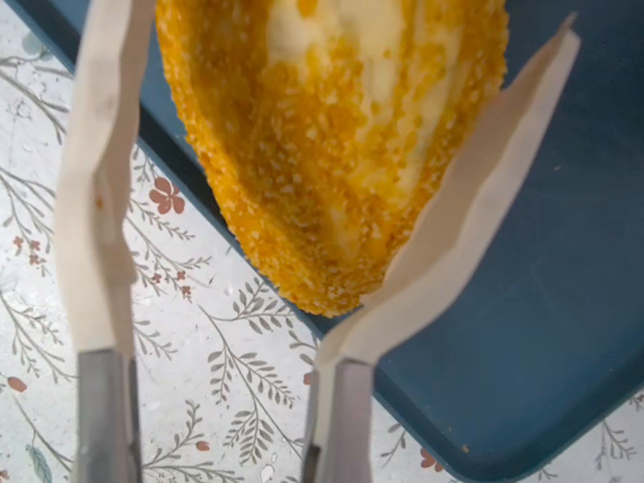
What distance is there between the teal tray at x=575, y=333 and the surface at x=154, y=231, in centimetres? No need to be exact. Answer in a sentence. distance from the teal tray at x=575, y=333 to the surface at x=154, y=231 is roughly 20 cm
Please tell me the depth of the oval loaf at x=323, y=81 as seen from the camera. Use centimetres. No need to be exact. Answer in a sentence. In camera coordinates, the oval loaf at x=323, y=81 has a depth of 11 cm.
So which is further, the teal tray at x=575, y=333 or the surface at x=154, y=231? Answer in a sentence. Checking the teal tray at x=575, y=333 against the surface at x=154, y=231, the farther from the camera turns out to be the teal tray at x=575, y=333.
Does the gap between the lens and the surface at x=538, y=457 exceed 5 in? Yes.
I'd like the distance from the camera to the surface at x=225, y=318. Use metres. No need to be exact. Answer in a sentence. Measured from the camera, the surface at x=225, y=318 is 0.19 m away.
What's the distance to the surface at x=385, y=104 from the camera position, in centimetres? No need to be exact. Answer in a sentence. Seen from the camera, the surface at x=385, y=104 lies at a depth of 12 cm.
